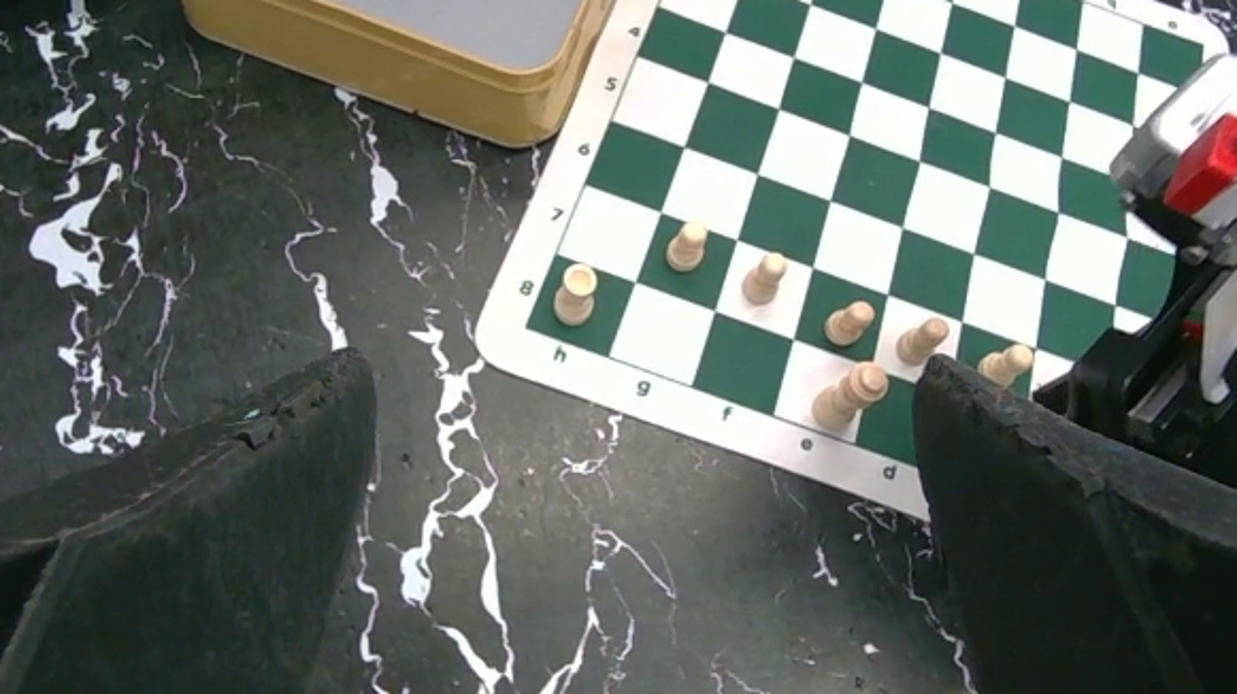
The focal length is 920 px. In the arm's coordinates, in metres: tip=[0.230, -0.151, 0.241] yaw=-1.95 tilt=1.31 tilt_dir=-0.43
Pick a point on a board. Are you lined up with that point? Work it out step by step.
Board: at (869, 86)
Where the gripper would land if lowered straight down: (538, 554)
Offset right in the picture ~ 0.155 m
Offset up in the picture ~ 0.233 m
Picture right, in the arm's axes = (cos(yaw), sin(yaw)) = (cos(-1.95), sin(-1.95)) = (-0.370, -0.929)
Picture up, in the arm's axes = (-sin(yaw), cos(yaw)) = (0.929, -0.370)
Move = offset right * picture right + offset up * picture up = 0.155 * (-0.370, -0.929) + 0.233 * (0.929, -0.370) = (0.159, -0.230) m
Goal = tip + move = (0.230, -0.151) + (0.159, -0.230) = (0.389, -0.381) m
Distance to move = sqrt(0.159**2 + (-0.230)**2) = 0.280 m
Lined up (within 0.02 m)? 0.280 >= 0.02, so no
